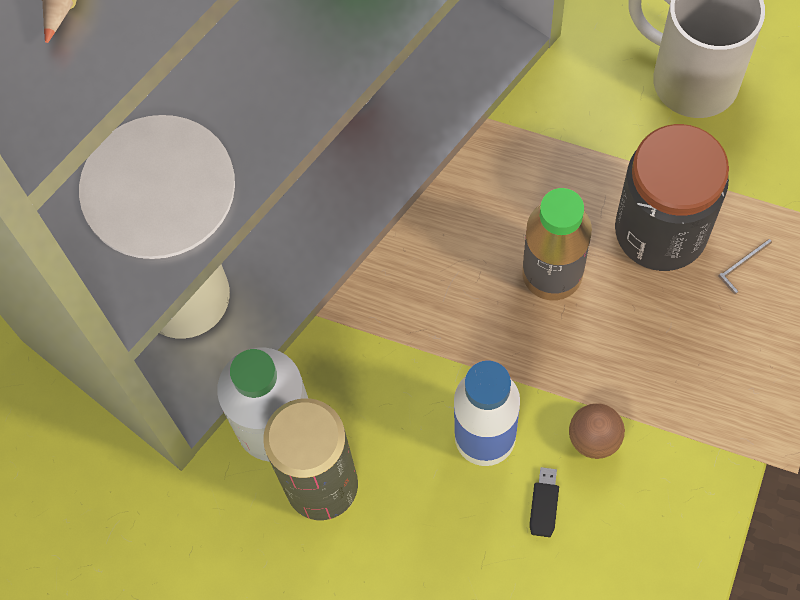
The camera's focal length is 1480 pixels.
The Euclidean distance from the bottle at (486, 414) to the USB stick at (544, 504) measures 4.5 inches.
Along the camera's viewing axis, the USB stick at (544, 504) is 41.7 inches out.
The depth of the point at (510, 514) is 41.9 inches.
Along the camera's viewing axis, the bottle at (486, 414) is 38.6 inches out.
The point at (565, 157) has a depth from the camera of 45.9 inches.
